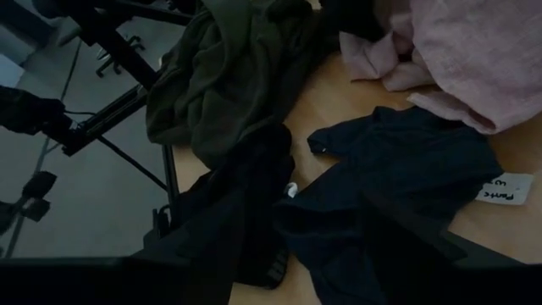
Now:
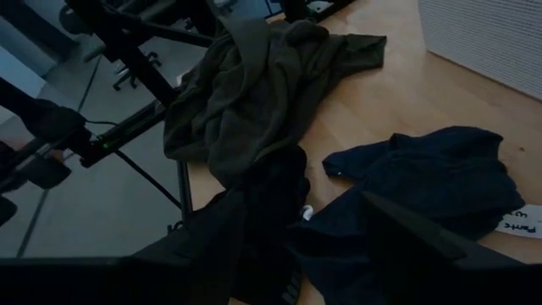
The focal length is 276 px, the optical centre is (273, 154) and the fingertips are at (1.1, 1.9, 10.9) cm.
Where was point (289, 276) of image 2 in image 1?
[275, 253]
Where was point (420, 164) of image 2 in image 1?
[401, 137]
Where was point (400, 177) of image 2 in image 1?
[382, 151]
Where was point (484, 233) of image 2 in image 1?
[465, 202]
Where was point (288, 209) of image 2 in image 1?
[273, 188]
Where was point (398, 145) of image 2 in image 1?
[381, 119]
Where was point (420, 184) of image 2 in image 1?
[401, 156]
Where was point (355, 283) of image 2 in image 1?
[340, 257]
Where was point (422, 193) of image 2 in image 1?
[403, 166]
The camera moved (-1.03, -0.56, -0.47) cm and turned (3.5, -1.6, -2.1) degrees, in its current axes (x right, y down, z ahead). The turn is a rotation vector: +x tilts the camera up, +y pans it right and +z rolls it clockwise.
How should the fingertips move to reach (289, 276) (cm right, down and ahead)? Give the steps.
In image 1: (275, 253)
Lens distortion: small
Without the rotation = (275, 253) rotated by (-3.5, 1.6, 2.1) degrees = (279, 273)
Shift in x = 279 - 289 = -10 px
Pixels from centre = 279 - 273 = 6 px
Depth = (focal length × move right - pixels from centre × move ahead) / shift = (276 × (-1.03) - 6 × (-0.47)) / (-10) = (-284.28 - (-2.82)) / (-10) = -281.46 / (-10) = 28.1 cm
Right of the camera = (x - centre x) × depth / focal length = (289 - 273) × 28.1 / 276 = 1.6 cm
Down from the camera = (y - centre y) × depth / focal length = (276 - 154) × 28.1 / 276 = 12.4 cm
Offset = (right, down, depth) - fingertips = (1.6, 12.4, 28.1) - (1.1, 1.9, 10.9) = (0.5, 10.5, 17.2) cm
Between the fingers? no
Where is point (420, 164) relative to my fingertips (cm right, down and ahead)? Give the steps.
In image 1: (401, 137)
Lens distortion: small
Without the rotation = (401, 137) rotated by (-3.5, 1.6, 2.1) degrees = (411, 159)
Shift in x = 411 - 420 = -9 px, too small to triangulate
Depth by eye ≈ 24.7 cm
Right of the camera ≈ 13.3 cm
Down from the camera ≈ 1.0 cm
Offset = (right, down, depth) - fingertips = (13.3, 1.0, 24.7) - (1.1, 1.9, 10.9) = (12.2, -0.9, 13.8) cm
Between the fingers? no
